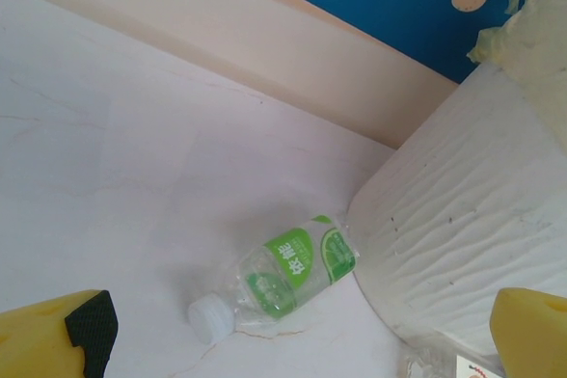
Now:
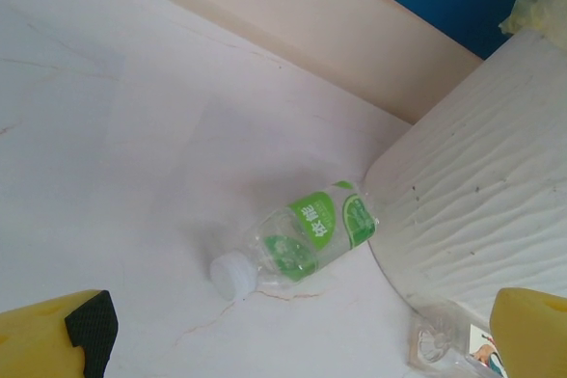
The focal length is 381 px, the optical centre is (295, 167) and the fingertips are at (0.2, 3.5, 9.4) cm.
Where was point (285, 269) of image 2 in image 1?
[267, 308]
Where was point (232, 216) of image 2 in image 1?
[213, 256]
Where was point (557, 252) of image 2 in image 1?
[531, 281]
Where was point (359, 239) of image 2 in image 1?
[338, 274]
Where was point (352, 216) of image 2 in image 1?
[331, 251]
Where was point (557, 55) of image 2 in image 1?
[514, 88]
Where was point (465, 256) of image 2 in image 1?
[445, 287]
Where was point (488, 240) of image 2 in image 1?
[465, 270]
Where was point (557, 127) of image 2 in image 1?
[519, 158]
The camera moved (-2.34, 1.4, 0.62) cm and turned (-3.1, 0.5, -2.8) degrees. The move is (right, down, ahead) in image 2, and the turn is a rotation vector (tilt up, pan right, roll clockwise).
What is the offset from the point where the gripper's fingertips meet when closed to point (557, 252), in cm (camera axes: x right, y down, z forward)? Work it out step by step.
Match in image 1: (531, 281)
Lens distortion: small
Without the rotation = (531, 281) rotated by (3.1, -0.5, 2.8) degrees = (518, 269)
Parallax in x = 518 - 557 = -39 px
Pixels from centre = 518 - 295 = 223 px
Depth = (focal length × move right - pixels from centre × move ahead) / parallax = (381 × (-2.34) - 223 × 0.62) / (-39) = (-891.54 - 138.26) / (-39) = -1029.8 / (-39) = 26.4 cm
Right of the camera ≈ 18.4 cm
Down from the camera ≈ 6.0 cm
Offset = (right, down, depth) - fingertips = (18.4, 6.0, 26.4) - (0.2, 3.5, 9.4) = (18.2, 2.5, 17.0) cm
Between the fingers? no
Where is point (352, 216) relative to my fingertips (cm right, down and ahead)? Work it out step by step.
Match in image 1: (331, 251)
Lens distortion: small
Without the rotation = (331, 251) rotated by (3.1, -0.5, 2.8) degrees = (324, 231)
Parallax in x = 324 - 352 = -28 px
Pixels from centre = 324 - 295 = 29 px
Depth = (focal length × move right - pixels from centre × move ahead) / parallax = (381 × (-2.34) - 29 × 0.62) / (-28) = (-891.54 - 17.98) / (-28) = -909.52 / (-28) = 32.5 cm
Right of the camera = (x - centre x) × depth / focal length = (352 - 295) × 32.5 / 381 = 4.9 cm
Down from the camera = (y - centre y) × depth / focal length = (216 - 167) × 32.5 / 381 = 4.2 cm
Offset = (right, down, depth) - fingertips = (4.9, 4.2, 32.5) - (0.2, 3.5, 9.4) = (4.7, 0.7, 23.1) cm
Between the fingers? no
